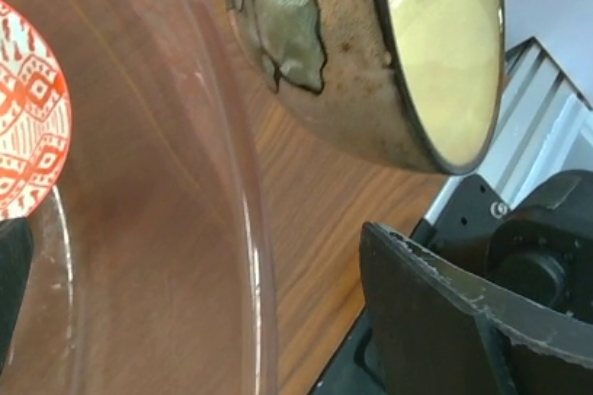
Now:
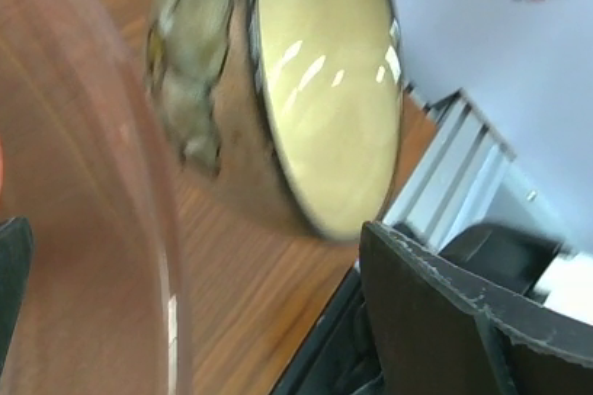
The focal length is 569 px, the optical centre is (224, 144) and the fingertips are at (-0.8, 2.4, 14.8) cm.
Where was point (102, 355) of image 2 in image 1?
[172, 304]
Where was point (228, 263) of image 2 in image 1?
[295, 215]
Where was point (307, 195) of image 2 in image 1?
[420, 115]
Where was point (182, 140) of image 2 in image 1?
[277, 59]
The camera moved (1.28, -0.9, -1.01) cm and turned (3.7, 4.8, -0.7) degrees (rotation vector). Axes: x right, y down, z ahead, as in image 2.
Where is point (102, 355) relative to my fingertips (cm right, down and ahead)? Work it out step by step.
In image 1: (172, 304)
Lens distortion: small
Without the rotation = (172, 304) rotated by (-3.7, -4.8, 0.7) degrees = (120, 346)
Shift in x = 120 − 102 = 18 px
Pixels from centre = 120 − 224 = -104 px
Depth = (focal length × move right − pixels from centre × move ahead) / shift = (569 × 1.28 − (-104) × (-1.01)) / 18 = (728.32 − 105.04) / 18 = 623.28 / 18 = 34.6 cm
Right of the camera = (x − centre x) × depth / focal length = (102 − 224) × 34.6 / 569 = -7.4 cm
Down from the camera = (y − centre y) × depth / focal length = (355 − 144) × 34.6 / 569 = 12.8 cm
Offset = (right, down, depth) − fingertips = (-7.4, 12.8, 34.6) − (-0.8, 2.4, 14.8) = (-6.6, 10.4, 19.8) cm
Would the fingertips close on that exact spot? no
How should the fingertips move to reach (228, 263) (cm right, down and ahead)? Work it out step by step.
In image 1: (295, 215)
Lens distortion: small
Without the rotation = (295, 215) rotated by (-3.7, -4.8, 0.7) degrees = (246, 253)
Shift in x = 246 − 228 = 18 px
Pixels from centre = 246 − 224 = 22 px
Depth = (focal length × move right − pixels from centre × move ahead) / shift = (569 × 1.28 − 22 × (-1.01)) / 18 = (728.32 − (-22.22)) / 18 = 750.54 / 18 = 41.7 cm
Right of the camera = (x − centre x) × depth / focal length = (228 − 224) × 41.7 / 569 = 0.3 cm
Down from the camera = (y − centre y) × depth / focal length = (263 − 144) × 41.7 / 569 = 8.7 cm
Offset = (right, down, depth) − fingertips = (0.3, 8.7, 41.7) − (-0.8, 2.4, 14.8) = (1.1, 6.3, 26.9) cm
Would the fingertips close on that exact spot? no
